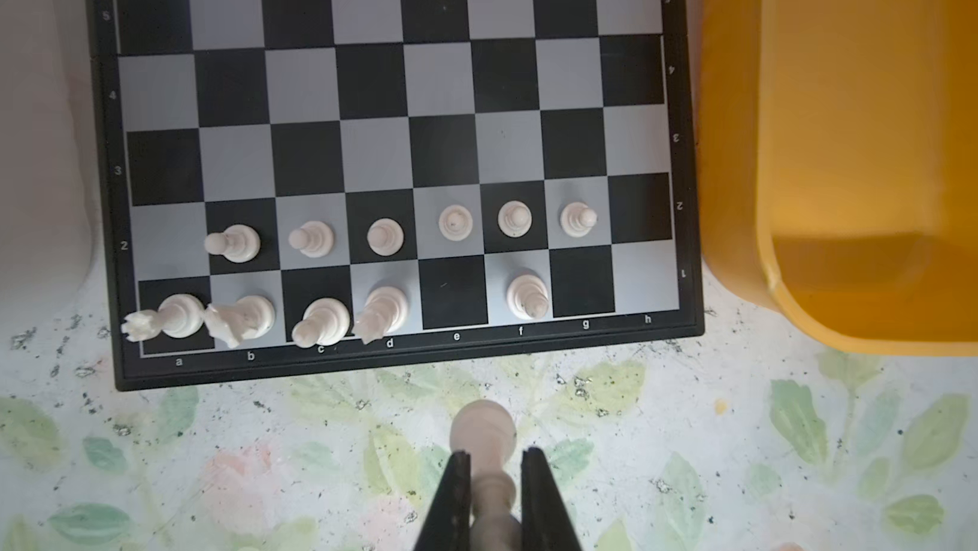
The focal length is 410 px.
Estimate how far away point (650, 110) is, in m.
0.202
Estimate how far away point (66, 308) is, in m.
0.197
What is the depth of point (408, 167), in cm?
19.3
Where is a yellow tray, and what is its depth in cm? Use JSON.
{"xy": [892, 83], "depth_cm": 22.5}
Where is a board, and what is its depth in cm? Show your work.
Position in the image: (353, 62)
Edge pixels: (101, 145), (690, 107)
Apparent size = sqrt((690 - 101)^2 + (145 - 107)^2) = 590 px
Real size ≈ 27.8 cm
Distance = focal length * real size / apparent size = 410 * 27.8 / 590 = 19.3 cm
